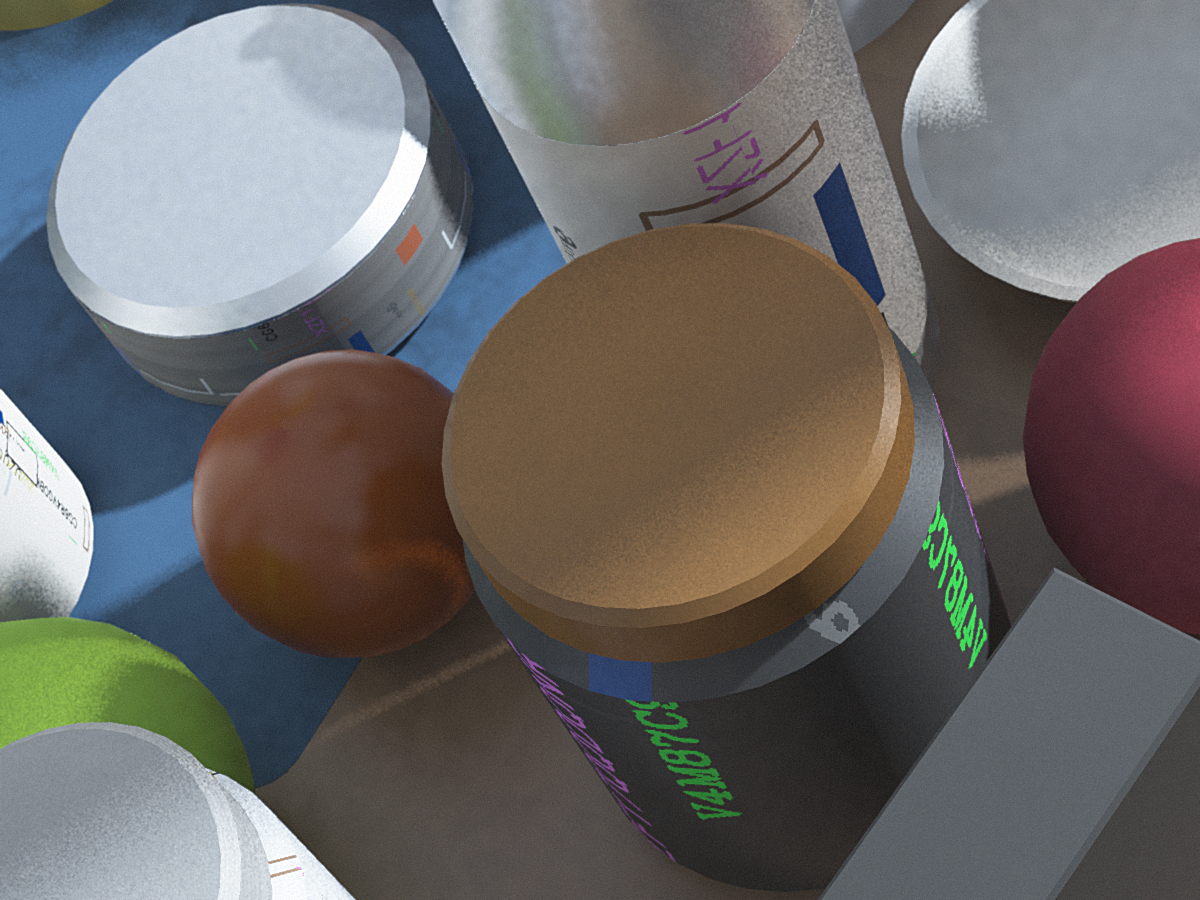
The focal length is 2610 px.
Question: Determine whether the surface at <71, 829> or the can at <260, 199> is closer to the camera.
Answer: the surface at <71, 829>

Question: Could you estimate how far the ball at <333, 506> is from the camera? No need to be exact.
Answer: ~46 cm

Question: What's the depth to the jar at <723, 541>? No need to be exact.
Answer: ~37 cm

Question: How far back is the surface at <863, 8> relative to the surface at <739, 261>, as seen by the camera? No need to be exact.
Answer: ~14 cm

